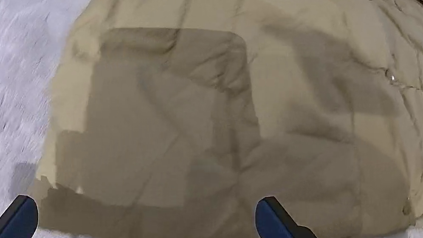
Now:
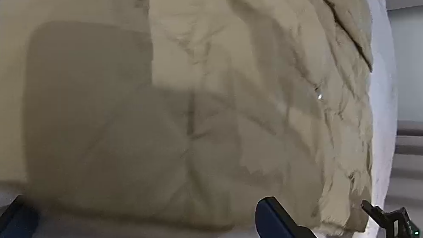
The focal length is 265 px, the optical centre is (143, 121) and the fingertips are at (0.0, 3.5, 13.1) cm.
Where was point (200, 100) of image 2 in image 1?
[242, 134]
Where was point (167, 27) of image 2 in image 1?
[199, 77]
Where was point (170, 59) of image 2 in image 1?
[208, 105]
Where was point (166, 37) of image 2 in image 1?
[201, 86]
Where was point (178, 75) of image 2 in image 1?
[216, 117]
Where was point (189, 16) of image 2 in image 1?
[219, 57]
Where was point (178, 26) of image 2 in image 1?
[209, 71]
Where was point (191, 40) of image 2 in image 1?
[225, 79]
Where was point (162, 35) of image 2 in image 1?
[197, 85]
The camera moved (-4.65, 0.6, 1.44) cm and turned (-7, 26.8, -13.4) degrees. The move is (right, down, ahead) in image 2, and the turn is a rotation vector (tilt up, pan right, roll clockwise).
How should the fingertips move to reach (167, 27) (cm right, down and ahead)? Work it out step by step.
Same point in image 1: (199, 77)
Lens distortion: small
Corrected for the turn = (199, 77) rotated by (7, -26.8, 13.4) degrees = (87, 42)
Disparity in x = 87 - 167 = -80 px
Pixels from centre = 87 - 143 = -56 px
Depth = (focal length × move right - pixels from centre × move ahead) / disparity = (265 × (-4.65) - (-56) × 1.44) / (-80) = (-1232.25 - (-80.64)) / (-80) = -1151.61 / (-80) = 14.4 cm
Right of the camera ≈ 1.3 cm
Down from the camera ≈ -5.3 cm
Offset = (right, down, depth) - fingertips = (1.3, -5.3, 14.4) - (0.0, 3.5, 13.1) = (1.3, -8.8, 1.3) cm
Would the fingertips close on that exact spot? no
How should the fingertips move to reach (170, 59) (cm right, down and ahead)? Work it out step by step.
Same point in image 1: (208, 105)
Lens distortion: small
Corrected for the turn = (208, 105) rotated by (7, -26.8, 13.4) degrees = (89, 73)
Disparity in x = 89 - 170 = -81 px
Pixels from centre = 89 - 143 = -54 px
Depth = (focal length × move right - pixels from centre × move ahead) / disparity = (265 × (-4.65) - (-54) × 1.44) / (-81) = (-1232.25 - (-77.76)) / (-81) = -1154.49 / (-81) = 14.3 cm
Right of the camera = (x - centre x) × depth / focal length = (170 - 143) × 14.3 / 265 = 1.5 cm
Down from the camera = (y - centre y) × depth / focal length = (59 - 121) × 14.3 / 265 = -3.3 cm
Offset = (right, down, depth) - fingertips = (1.5, -3.3, 14.3) - (0.0, 3.5, 13.1) = (1.5, -6.8, 1.2) cm
Would the fingertips close on that exact spot? no
